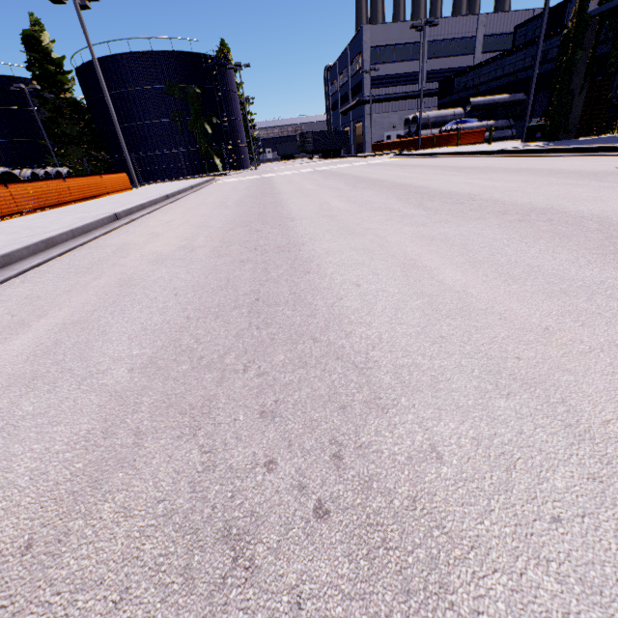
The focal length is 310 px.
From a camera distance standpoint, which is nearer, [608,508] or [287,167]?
[608,508]

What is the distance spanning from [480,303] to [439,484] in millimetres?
1552

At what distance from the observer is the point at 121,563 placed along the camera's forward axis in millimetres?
1010

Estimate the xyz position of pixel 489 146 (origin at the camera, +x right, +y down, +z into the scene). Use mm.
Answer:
(11629, -10507, 19953)

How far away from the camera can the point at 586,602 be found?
81 cm

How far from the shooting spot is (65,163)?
1330 inches

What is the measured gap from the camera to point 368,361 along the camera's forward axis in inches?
71.4

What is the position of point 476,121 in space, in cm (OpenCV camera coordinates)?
(1781, -1996, 3284)

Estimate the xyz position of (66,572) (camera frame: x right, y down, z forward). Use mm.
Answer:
(-790, 856, 1005)

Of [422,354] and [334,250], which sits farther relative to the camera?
[334,250]

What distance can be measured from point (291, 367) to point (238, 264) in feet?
7.59

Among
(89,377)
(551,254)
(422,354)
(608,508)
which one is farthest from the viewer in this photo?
(551,254)

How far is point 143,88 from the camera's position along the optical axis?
108ft

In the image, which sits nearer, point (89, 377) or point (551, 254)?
point (89, 377)

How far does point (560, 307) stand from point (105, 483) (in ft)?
9.15

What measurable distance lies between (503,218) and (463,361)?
11.9ft

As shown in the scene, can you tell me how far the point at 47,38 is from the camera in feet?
107

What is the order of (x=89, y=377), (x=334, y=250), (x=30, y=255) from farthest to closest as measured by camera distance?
1. (x=30, y=255)
2. (x=334, y=250)
3. (x=89, y=377)

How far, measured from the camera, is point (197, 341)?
2.24 metres

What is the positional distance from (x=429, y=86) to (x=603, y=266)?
54467mm

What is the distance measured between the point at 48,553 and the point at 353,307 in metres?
2.05

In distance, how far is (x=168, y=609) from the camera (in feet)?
2.92

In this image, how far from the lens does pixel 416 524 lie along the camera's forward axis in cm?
102
